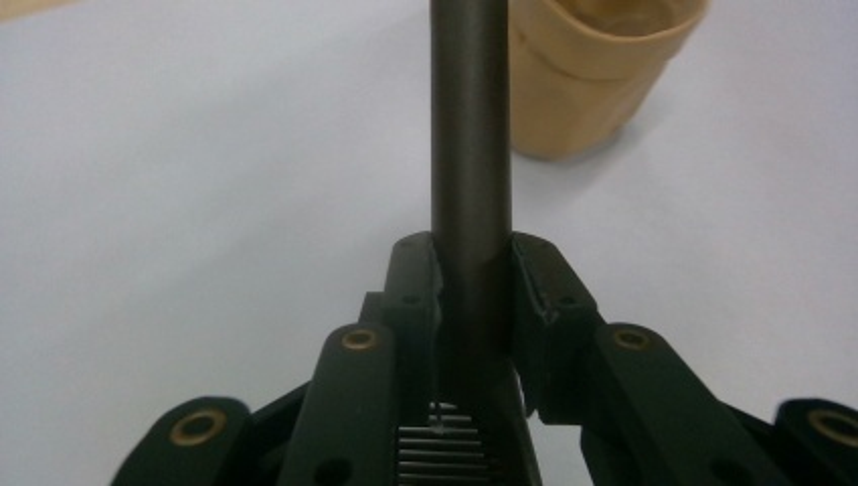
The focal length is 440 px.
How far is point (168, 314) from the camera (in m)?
0.166
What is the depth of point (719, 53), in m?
0.275
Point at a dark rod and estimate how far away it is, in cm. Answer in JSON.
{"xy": [472, 219], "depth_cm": 8.3}
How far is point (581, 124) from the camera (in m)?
0.191
